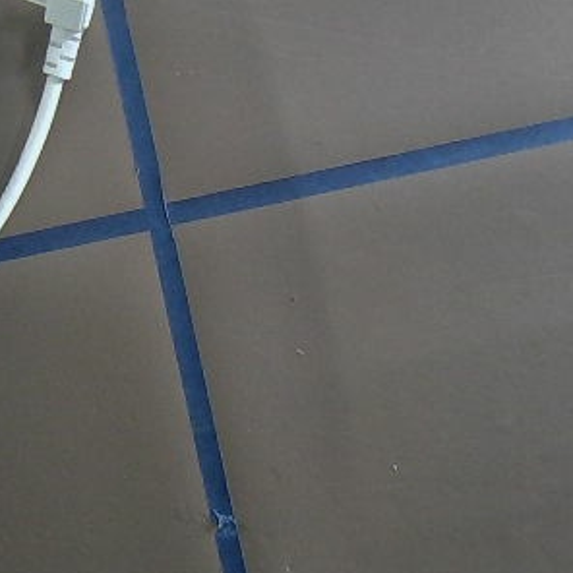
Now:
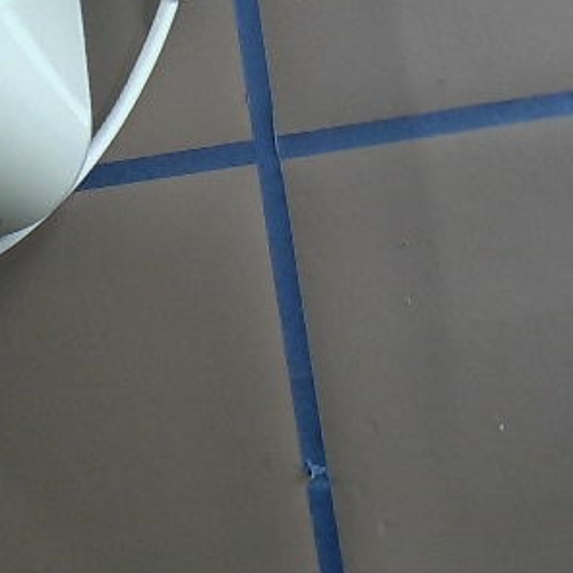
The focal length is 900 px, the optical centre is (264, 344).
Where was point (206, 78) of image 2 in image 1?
[95, 152]
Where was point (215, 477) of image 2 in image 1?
[128, 531]
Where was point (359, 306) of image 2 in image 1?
[254, 360]
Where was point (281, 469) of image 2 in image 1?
[191, 519]
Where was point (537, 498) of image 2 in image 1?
[433, 530]
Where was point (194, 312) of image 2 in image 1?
[98, 375]
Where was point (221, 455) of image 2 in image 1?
[133, 511]
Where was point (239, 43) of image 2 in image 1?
[124, 117]
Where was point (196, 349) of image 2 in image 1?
[102, 410]
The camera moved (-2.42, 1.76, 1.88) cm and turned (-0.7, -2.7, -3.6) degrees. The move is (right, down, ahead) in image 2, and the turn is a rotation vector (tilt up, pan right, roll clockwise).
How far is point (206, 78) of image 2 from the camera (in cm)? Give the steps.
Match in image 1: (95, 152)
Lens distortion: small
With the camera's turn undone = (95, 152) rotated by (0.7, 2.7, 3.6) degrees = (151, 133)
Disparity in x = 151 - 206 = -55 px
Pixels from centre = 151 - 264 = -113 px
Depth = (focal length * move right - pixels from centre * move ahead) / disparity = (900 * (-2.42) - (-113) * 1.88) / (-55) = (-2178 - (-212.44)) / (-55) = -1965.56 / (-55) = 35.7 cm
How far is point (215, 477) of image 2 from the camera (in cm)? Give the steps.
Match in image 1: (128, 531)
Lens distortion: small
With the camera's turn undone = (128, 531) rotated by (0.7, 2.7, 3.6) degrees = (160, 511)
Disparity in x = 160 - 215 = -55 px
Pixels from centre = 160 - 264 = -104 px
Depth = (focal length * move right - pixels from centre * move ahead) / disparity = (900 * (-2.42) - (-104) * 1.88) / (-55) = (-2178 - (-195.52)) / (-55) = -1982.48 / (-55) = 36.0 cm
